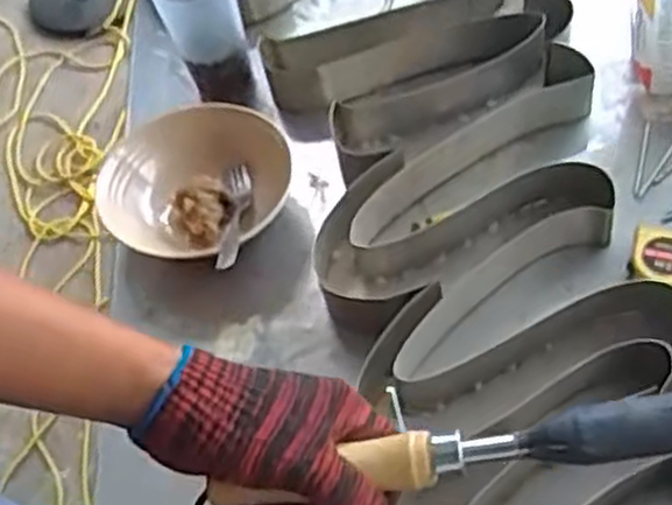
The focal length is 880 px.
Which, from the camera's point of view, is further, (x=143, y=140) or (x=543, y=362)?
(x=143, y=140)

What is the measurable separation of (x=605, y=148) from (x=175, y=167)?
40.0 cm

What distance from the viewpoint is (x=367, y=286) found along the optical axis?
2.518ft

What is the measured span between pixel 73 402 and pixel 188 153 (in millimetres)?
408

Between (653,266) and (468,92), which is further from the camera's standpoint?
(468,92)

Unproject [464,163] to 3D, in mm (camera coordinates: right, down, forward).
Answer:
(122, -83, 820)

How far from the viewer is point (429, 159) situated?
80.4cm

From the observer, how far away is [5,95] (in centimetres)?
212.4

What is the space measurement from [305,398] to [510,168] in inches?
17.36

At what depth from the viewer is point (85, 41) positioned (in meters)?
2.181

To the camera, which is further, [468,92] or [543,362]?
[468,92]

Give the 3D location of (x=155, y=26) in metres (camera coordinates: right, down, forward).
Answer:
(-0.179, -0.231, 0.959)

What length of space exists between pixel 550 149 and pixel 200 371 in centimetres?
48.7

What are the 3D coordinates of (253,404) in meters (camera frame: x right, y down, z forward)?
(-0.040, 0.078, 0.458)

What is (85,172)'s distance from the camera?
6.427ft

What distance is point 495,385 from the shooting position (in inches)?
27.68

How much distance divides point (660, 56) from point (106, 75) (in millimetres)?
1558

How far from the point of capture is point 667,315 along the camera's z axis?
2.219 feet

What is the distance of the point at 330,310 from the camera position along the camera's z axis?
0.735 m

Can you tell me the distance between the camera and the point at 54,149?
6.532ft

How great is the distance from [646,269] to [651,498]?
196 millimetres
